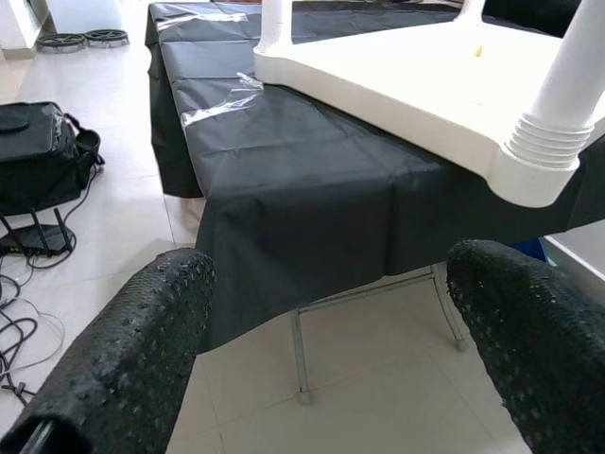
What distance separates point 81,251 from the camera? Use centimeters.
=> Its depth is about 123.1 cm.
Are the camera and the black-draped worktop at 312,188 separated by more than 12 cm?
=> yes
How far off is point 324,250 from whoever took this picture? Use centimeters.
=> The depth is 31.9 cm.
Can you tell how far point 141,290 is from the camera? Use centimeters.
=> Somewhere near 7.3 cm.
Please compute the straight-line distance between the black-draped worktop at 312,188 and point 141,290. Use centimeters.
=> I get 23.4 cm.
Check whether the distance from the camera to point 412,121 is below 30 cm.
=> no
